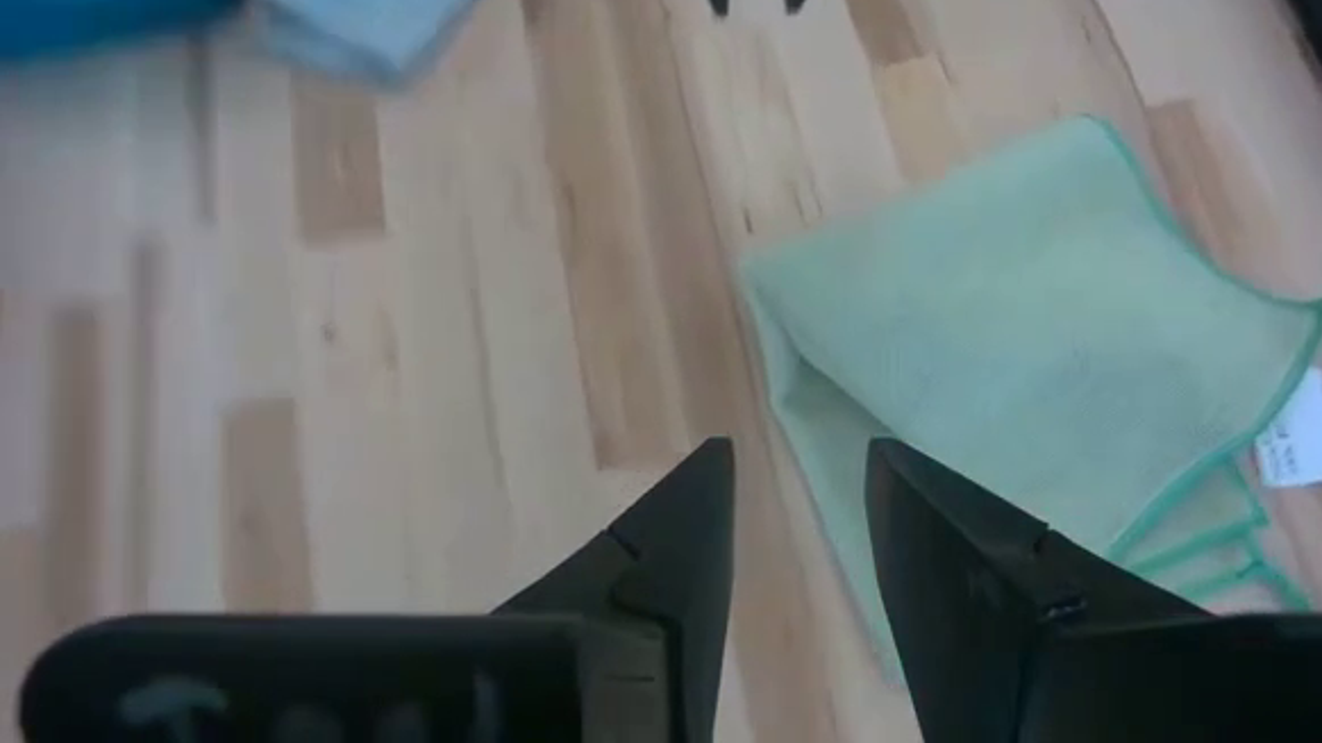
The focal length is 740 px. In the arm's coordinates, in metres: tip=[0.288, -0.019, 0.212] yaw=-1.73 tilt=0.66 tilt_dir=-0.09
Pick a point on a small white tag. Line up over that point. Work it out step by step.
Small white tag: pixel (1302, 455)
Spot straight below the gripper: (777, 529)
Gap right in the image ≈ 0.233 m
Gap up in the image ≈ 0.032 m
Image right, in the arm's axes = (cos(yaw), sin(yaw)) = (cos(-1.73), sin(-1.73)) = (-0.159, -0.987)
Image up, in the arm's axes = (-sin(yaw), cos(yaw)) = (0.987, -0.159)
Move = gap right * image right + gap up * image up = 0.233 * (-0.159, -0.987) + 0.032 * (0.987, -0.159) = (-0.005, -0.235) m
Goal = tip + move = (0.288, -0.019) + (-0.005, -0.235) = (0.283, -0.254) m
Length of the move = sqrt((-0.005)^2 + (-0.235)^2) = 0.235 m
Lined up before moving (within 0.02 m)? 0.235 >= 0.02, so no
